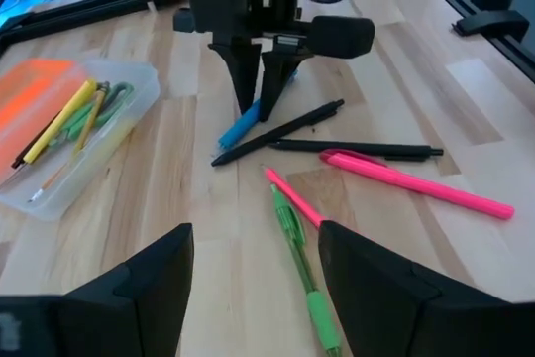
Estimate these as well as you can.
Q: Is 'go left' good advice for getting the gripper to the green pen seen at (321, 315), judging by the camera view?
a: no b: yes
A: a
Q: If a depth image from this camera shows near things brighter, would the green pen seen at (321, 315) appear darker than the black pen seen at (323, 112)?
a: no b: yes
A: a
